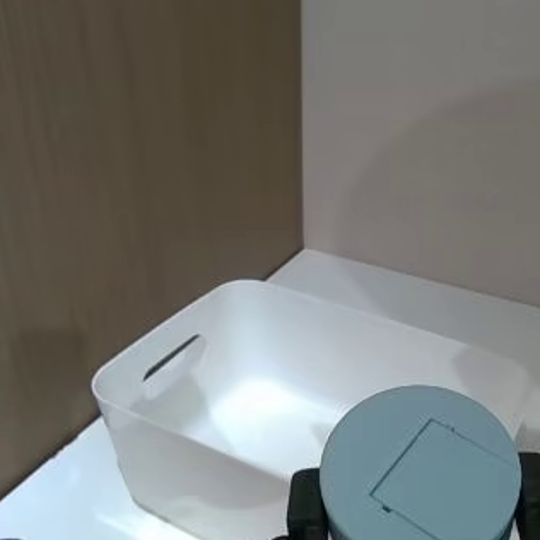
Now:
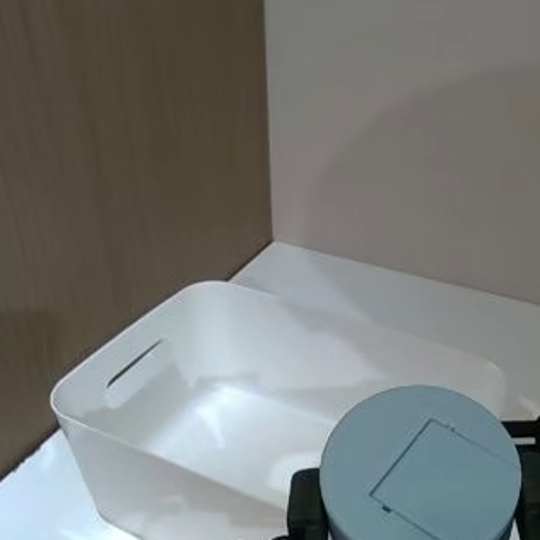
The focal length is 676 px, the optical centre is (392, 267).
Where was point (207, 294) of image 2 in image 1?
[242, 293]
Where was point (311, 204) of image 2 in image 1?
[343, 211]
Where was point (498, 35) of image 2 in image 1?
[527, 46]
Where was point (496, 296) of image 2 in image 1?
[523, 304]
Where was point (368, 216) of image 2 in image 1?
[397, 223]
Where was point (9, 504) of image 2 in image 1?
[49, 488]
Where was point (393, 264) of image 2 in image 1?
[422, 271]
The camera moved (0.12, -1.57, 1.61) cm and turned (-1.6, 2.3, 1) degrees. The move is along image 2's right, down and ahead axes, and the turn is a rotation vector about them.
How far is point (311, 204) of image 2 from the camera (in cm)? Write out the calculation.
Same point in image 1: (343, 211)
Lens distortion: small
Corrected for the turn = (343, 211) rotated by (1.6, -2.3, -1) degrees = (314, 193)
Shift in y = 193 - 204 = -11 px
Pixels from centre = 193 - 267 = -74 px
Depth = (focal length * move down - pixels from centre * move ahead) / shift = (676 * (-1.57) - (-74) * 1.61) / (-11) = (-1061.32 - (-119.14)) / (-11) = -942.18 / (-11) = 85.7 cm
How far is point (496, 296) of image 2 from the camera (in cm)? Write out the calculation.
Same point in image 1: (523, 304)
Lens distortion: small
Corrected for the turn = (523, 304) rotated by (1.6, -2.3, -1) degrees = (495, 283)
Shift in y = 283 - 296 = -13 px
Pixels from centre = 283 - 267 = 16 px
Depth = (focal length * move down - pixels from centre * move ahead) / shift = (676 * (-1.57) - 16 * 1.61) / (-13) = (-1061.32 - 25.76) / (-13) = -1087.08 / (-13) = 83.6 cm
